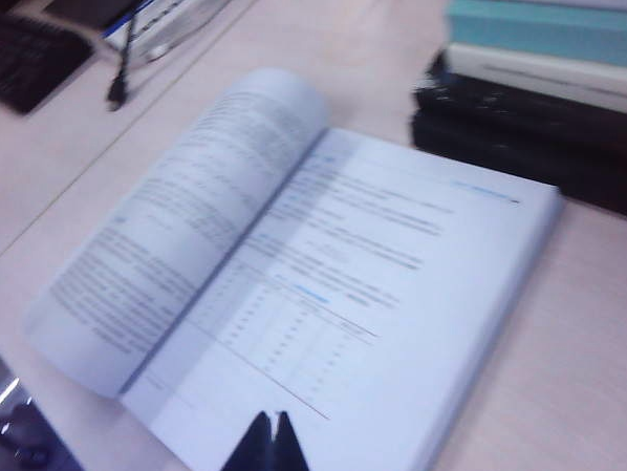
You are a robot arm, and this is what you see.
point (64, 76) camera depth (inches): 26
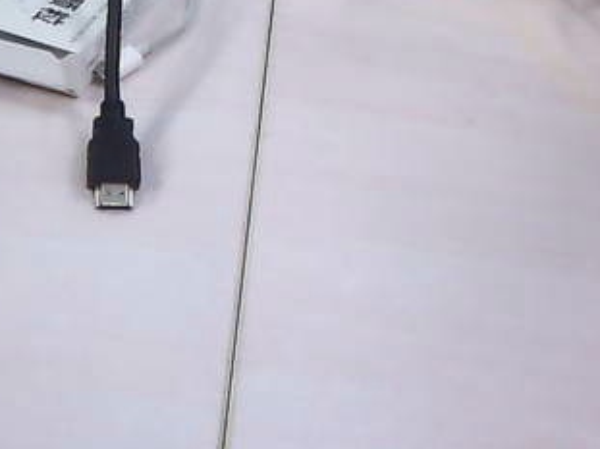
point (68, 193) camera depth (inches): 13
